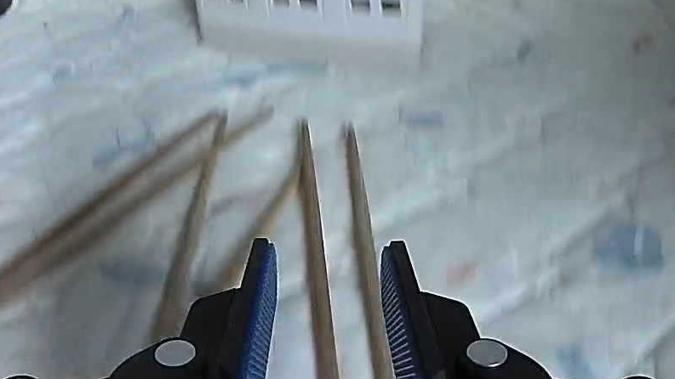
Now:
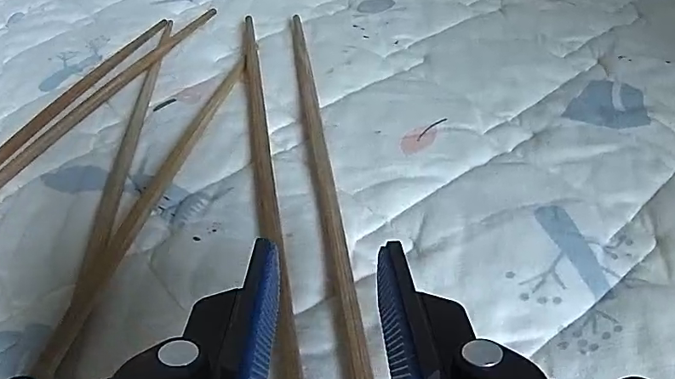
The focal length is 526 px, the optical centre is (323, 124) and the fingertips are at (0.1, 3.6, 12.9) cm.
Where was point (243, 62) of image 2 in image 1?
[299, 171]
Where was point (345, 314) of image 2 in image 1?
out of view
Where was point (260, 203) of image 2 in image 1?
[317, 325]
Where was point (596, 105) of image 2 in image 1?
[619, 247]
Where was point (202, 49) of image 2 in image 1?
[258, 150]
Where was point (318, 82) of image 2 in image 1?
[370, 200]
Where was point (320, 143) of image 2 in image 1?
[372, 266]
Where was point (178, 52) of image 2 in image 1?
[234, 150]
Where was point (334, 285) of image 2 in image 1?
out of view
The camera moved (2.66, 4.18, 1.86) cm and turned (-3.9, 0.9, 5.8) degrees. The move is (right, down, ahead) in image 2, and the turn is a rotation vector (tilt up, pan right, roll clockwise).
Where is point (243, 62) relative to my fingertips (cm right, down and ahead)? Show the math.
Match in image 1: (299, 171)
Lens distortion: small
Without the rotation = (299, 171) rotated by (3.9, -0.9, -5.8) degrees = (294, 138)
Parallax in y = 138 − 62 = 76 px
Pixels from centre = 138 − 124 = 14 px
Depth = (focal length × move down − pixels from centre × move ahead) / parallax = (526 × 4.18 − 14 × 1.86) / 76 = (2198.68 − 26.04) / 76 = 2172.64 / 76 = 28.6 cm
Right of the camera = (x − centre x) × depth / focal length = (243 − 323) × 28.6 / 526 = -4.3 cm
Down from the camera = (y − centre y) × depth / focal length = (62 − 124) × 28.6 / 526 = -3.4 cm
Offset = (right, down, depth) − fingertips = (-4.3, -3.4, 28.6) − (0.1, 3.6, 12.9) = (-4.4, -7.0, 15.7) cm
Is that point where the fingertips would close? no
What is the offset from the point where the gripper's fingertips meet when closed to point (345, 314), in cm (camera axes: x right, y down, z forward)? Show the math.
Match in image 1: out of view, so can't triangulate
Estimated depth ≈ 16.4 cm
Right of the camera ≈ 0.7 cm
Down from the camera ≈ 6.2 cm
Offset = (right, down, depth) − fingertips = (0.7, 6.2, 16.4) − (0.1, 3.6, 12.9) = (0.6, 2.6, 3.5) cm
Is that point where the fingertips would close? no
